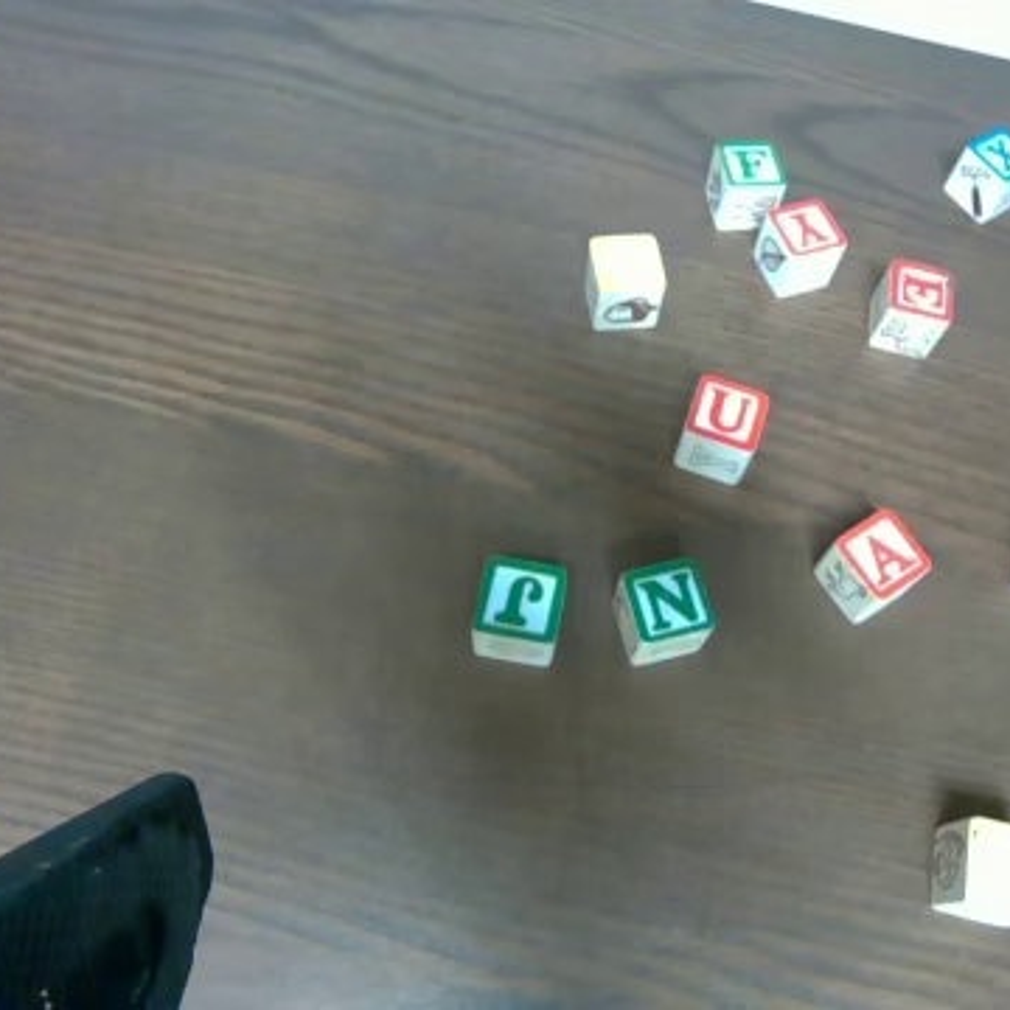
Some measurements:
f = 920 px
Q1. Judging by the image, how wide do you think the green-faced cube at x=517, y=615 is?
[A] 30 mm
[B] 74 mm
[C] 47 mm
[D] 115 mm
A1. [A]

